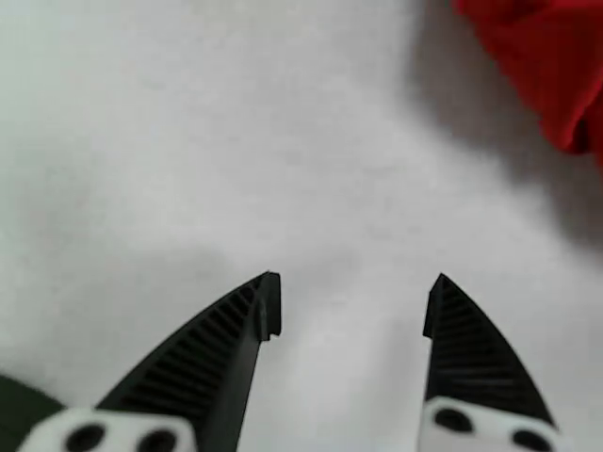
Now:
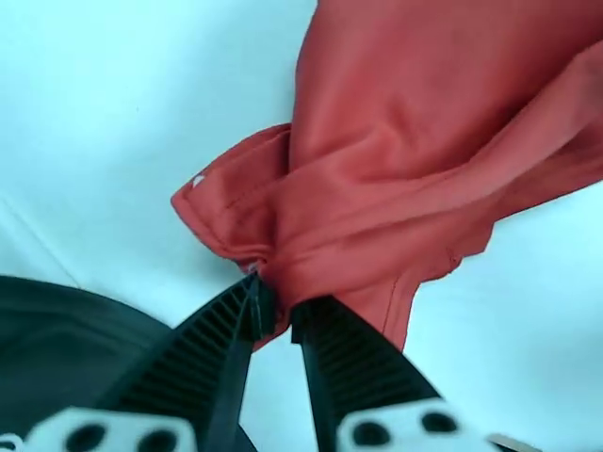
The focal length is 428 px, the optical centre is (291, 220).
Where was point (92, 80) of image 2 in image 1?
out of view
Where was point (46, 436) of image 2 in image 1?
on the gripper
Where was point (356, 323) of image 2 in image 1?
on the gripper
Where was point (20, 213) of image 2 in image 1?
out of view
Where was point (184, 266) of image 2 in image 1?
[33, 299]
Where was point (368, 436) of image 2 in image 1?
on the gripper
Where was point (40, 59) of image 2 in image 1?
out of view
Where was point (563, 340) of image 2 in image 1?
[572, 330]
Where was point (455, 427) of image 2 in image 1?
on the gripper
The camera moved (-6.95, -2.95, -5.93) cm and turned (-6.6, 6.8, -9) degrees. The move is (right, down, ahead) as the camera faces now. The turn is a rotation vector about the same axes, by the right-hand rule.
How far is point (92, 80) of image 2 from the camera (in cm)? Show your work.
In image 1: out of view, so can't triangulate
Depth by eye ≈ 18.5 cm
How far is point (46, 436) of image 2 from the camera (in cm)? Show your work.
In image 1: it moves with the camera, so can't triangulate
Depth by eye ≈ 6.9 cm
